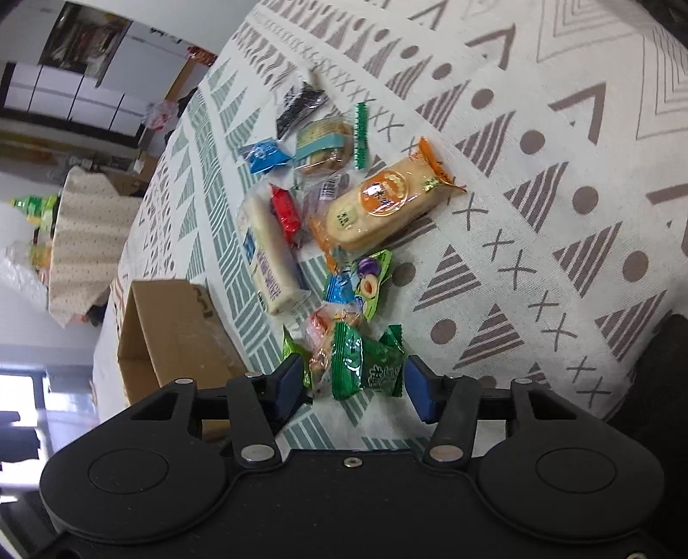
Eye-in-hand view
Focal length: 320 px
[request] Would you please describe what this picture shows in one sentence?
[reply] A black gripper is positioned over a table with a patterned cloth, on which several wrapped snacks lie near an open cardboard box.
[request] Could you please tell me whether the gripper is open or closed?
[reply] It is open.
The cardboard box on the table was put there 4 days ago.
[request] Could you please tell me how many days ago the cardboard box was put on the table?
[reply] 4 days ago
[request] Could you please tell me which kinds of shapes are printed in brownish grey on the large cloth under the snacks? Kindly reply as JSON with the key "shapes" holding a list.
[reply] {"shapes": ["striped triangles", "dots", "crosses", "chevrons"]}
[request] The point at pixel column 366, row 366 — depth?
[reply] 19.1 cm
